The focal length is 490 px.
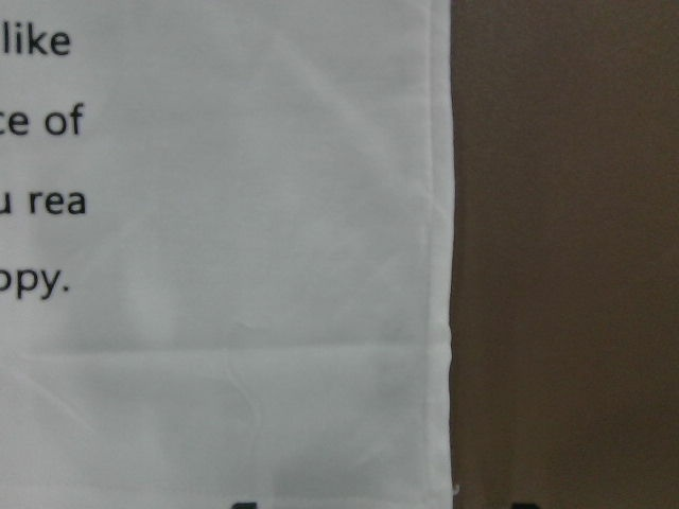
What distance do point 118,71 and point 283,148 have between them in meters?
0.051

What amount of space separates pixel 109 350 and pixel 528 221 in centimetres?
12.9

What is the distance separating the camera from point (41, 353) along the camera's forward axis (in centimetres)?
14.3

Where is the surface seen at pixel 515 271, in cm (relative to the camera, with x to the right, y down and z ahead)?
(5.2, 0.6, 14.5)

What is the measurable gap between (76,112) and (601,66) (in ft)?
0.494

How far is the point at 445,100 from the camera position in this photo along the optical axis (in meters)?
0.141

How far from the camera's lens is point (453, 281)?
0.477 feet

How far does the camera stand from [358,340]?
14.4 centimetres

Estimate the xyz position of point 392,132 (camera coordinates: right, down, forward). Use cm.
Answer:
(1.5, -3.5, 14.1)

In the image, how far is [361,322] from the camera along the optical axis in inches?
5.67

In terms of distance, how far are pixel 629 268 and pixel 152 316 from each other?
142 mm

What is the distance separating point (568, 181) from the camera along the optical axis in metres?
0.143

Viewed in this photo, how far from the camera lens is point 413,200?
14.2 centimetres

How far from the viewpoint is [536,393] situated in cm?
14.8

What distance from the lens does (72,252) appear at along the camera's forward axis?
0.463 feet

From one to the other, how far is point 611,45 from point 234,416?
0.154m

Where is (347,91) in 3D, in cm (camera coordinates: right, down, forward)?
(0.2, -4.6, 14.0)
